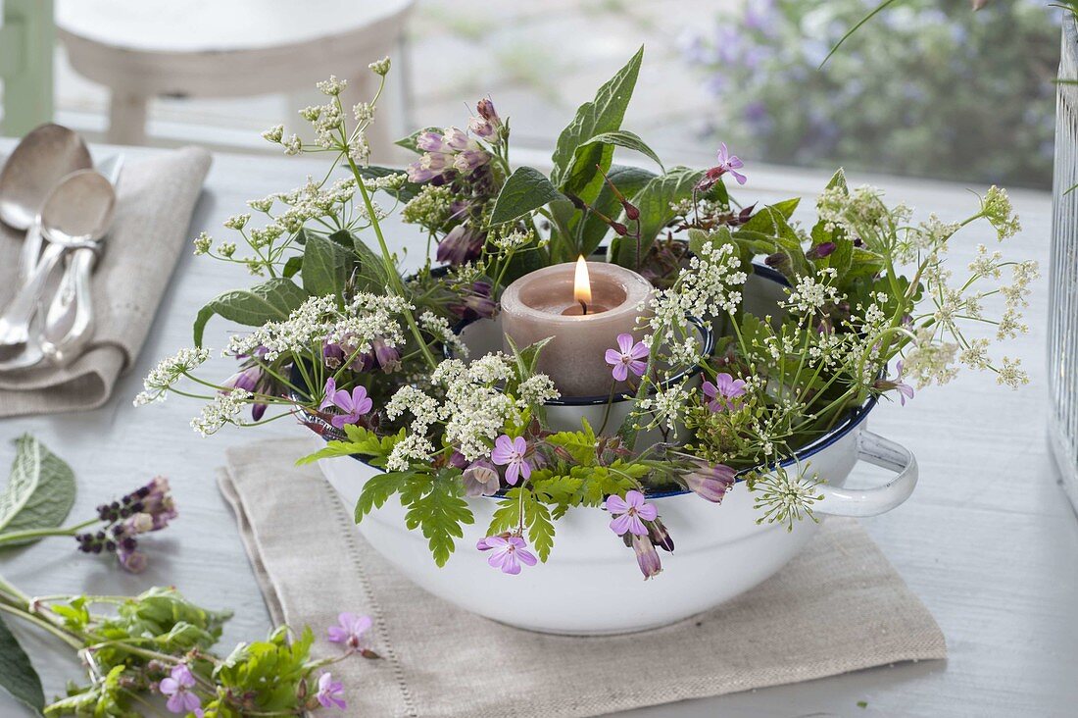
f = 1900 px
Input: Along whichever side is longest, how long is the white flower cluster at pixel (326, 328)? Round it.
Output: around 8 centimetres
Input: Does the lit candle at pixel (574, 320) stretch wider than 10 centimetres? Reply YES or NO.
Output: NO
